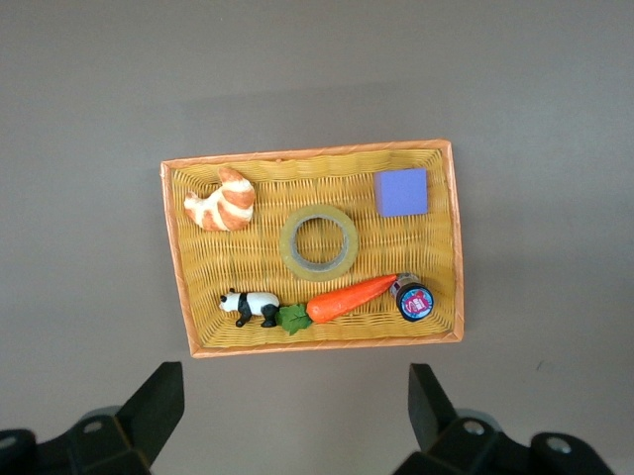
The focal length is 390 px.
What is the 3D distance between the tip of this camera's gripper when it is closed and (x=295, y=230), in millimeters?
388

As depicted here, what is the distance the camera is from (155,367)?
62.8 cm

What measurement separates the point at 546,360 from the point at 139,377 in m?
0.666

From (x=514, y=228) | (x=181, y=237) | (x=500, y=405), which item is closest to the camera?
(x=181, y=237)

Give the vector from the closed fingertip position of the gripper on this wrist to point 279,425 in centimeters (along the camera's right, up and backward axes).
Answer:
(-5.7, -24.4, -47.4)

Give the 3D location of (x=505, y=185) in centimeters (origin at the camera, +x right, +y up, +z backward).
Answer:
(28.2, 8.5, -58.0)

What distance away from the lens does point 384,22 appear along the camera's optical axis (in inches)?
21.70

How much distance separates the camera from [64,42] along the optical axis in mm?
560

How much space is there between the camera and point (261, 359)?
0.623 meters

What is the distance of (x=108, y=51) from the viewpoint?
22.11 inches

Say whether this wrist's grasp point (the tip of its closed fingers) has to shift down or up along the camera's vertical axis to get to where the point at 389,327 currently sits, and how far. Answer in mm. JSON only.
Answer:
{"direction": "down", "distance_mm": 65}

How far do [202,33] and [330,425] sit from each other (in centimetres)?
64.4

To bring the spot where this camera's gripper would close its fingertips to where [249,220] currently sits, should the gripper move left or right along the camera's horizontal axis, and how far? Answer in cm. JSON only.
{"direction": "left", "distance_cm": 9.3}

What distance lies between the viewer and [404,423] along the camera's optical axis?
0.634 m

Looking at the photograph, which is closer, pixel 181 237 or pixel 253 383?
pixel 181 237

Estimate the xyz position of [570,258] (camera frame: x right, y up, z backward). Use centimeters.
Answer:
(38.9, -2.7, -59.3)

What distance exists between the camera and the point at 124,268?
60.6cm

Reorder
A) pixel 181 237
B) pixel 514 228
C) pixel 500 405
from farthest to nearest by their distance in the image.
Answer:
pixel 500 405, pixel 514 228, pixel 181 237

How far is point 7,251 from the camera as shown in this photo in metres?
0.603

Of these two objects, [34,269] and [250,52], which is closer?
[250,52]

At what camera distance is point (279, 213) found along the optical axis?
0.588 meters

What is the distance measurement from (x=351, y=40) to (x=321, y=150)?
0.592ft

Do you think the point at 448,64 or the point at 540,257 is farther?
the point at 540,257

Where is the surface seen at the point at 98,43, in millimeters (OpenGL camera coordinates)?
(-326, 293, -560)

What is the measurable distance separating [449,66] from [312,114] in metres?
0.211

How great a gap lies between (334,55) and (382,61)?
0.071 meters

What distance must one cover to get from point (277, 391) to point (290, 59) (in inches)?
20.43
